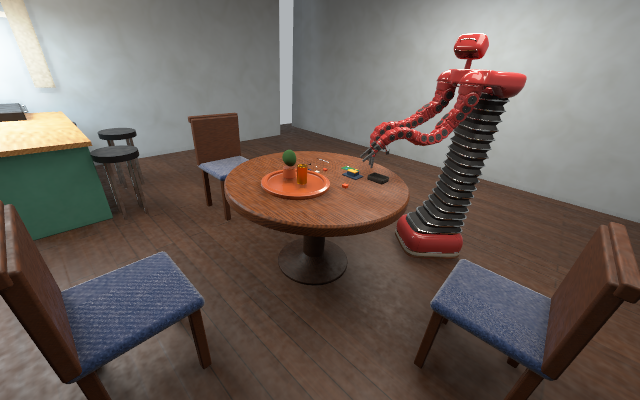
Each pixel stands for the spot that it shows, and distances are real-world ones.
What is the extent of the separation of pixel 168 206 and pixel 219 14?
341.8cm

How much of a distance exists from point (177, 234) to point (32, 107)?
8.770 ft

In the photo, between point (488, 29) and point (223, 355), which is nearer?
point (223, 355)

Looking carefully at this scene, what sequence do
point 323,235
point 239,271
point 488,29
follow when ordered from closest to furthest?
1. point 323,235
2. point 239,271
3. point 488,29

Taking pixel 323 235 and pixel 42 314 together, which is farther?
pixel 323 235

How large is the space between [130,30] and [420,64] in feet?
14.40

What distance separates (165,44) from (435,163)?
15.771 ft

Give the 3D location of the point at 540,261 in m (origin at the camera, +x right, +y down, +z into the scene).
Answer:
(2.065, 0.576, 2.417)

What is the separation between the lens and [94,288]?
47.12 inches

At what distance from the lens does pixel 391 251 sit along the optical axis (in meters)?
2.41

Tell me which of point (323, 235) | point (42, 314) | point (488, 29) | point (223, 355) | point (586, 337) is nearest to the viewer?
point (42, 314)

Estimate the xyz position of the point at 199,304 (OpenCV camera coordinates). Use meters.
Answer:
(-0.549, 0.476, 1.176)

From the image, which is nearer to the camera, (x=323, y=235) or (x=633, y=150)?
(x=323, y=235)

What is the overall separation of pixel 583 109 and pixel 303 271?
406.4cm

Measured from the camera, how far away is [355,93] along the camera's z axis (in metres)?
5.41

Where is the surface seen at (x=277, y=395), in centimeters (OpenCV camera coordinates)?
(-21.5, 98.9, 130.6)

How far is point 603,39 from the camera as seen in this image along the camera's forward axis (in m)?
3.00

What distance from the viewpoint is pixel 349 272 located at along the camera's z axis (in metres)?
2.12

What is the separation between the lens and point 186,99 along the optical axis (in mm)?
4339

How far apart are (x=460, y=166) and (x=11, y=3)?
4813 mm

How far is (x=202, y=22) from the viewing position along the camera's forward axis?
4114mm

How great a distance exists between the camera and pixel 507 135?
3881 mm

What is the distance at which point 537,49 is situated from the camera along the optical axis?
339.2 centimetres
